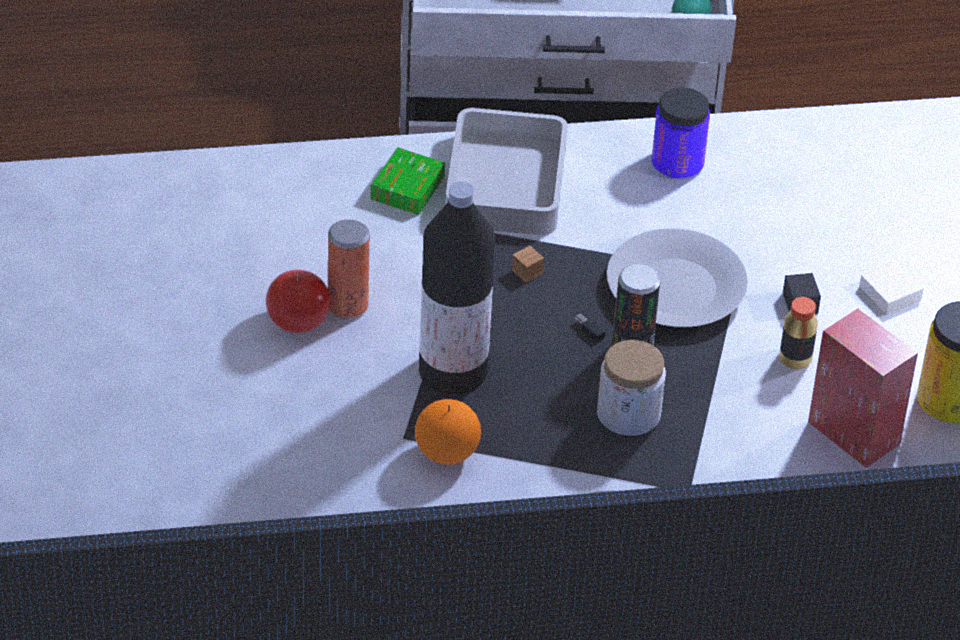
depth reading for the can at (636, 304)	12.8 ft.
camera-to-spot at pixel (453, 122) distance	17.5 ft.
Distance (the can at (636, 304), the bottle at (456, 295))	0.8 ft.
lens-to-spot at pixel (235, 357) distance	13.0 ft.
depth at the bottle at (456, 295)	12.5 ft.
camera range to the spot at pixel (854, 365)	12.5 ft.
the spot at pixel (486, 361) camera distance	12.9 ft.
range to the spot at pixel (840, 399)	12.6 ft.
